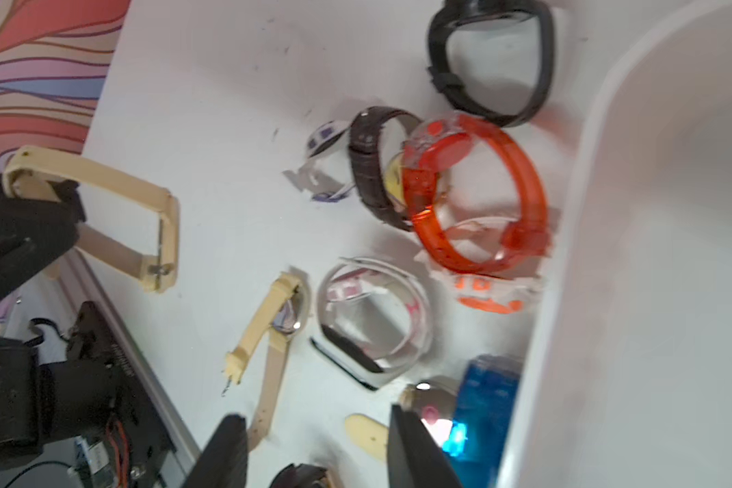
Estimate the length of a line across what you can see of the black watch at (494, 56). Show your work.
Real size: about 6.5 cm
Edge pixels: (429, 56), (555, 56)
Size in pixels = 555 - 429 = 126 px
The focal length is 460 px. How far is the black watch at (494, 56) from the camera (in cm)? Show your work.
Distance from the camera = focal length * real size / size in pixels = 460 * 6.5 / 126 = 23.7 cm
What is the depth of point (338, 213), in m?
0.312
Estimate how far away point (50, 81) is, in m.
0.593
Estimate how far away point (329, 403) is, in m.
0.294
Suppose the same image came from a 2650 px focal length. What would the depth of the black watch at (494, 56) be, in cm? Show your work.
Distance from the camera = focal length * real size / size in pixels = 2650 * 6.5 / 126 = 136.7 cm
